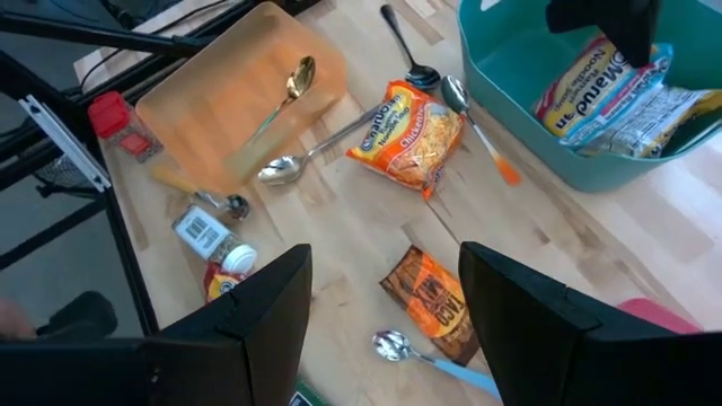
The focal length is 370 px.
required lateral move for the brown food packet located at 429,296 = right
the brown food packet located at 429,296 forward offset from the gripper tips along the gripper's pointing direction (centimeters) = 24.1
